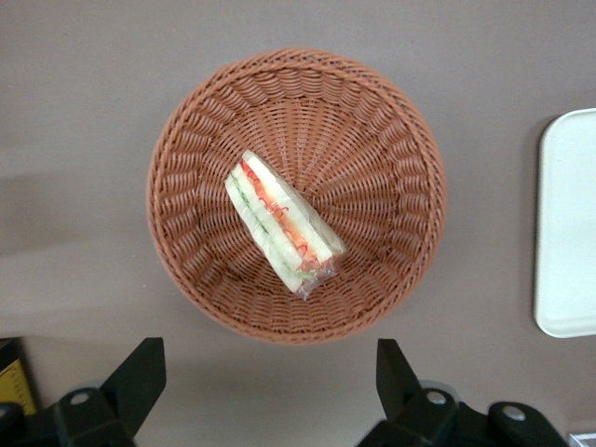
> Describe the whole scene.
A round, reddish-brown woven basket sits on a plain grey surface with a wrapped sandwich inside it. Part of a white tray-like object shows at the right edge. Black gripper parts reach in from the bottom corners, with a bit of something yellow and black at the lower left.
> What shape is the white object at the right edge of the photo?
A rectangle with rounded corners
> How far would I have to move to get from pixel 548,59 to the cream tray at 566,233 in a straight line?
about 19.1cm
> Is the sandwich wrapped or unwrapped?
The sandwich is wrapped in clear plastic.
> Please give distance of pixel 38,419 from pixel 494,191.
about 43.0cm
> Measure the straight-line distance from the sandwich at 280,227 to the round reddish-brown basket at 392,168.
about 15.1cm
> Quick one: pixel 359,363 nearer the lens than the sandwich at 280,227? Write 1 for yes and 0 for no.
0
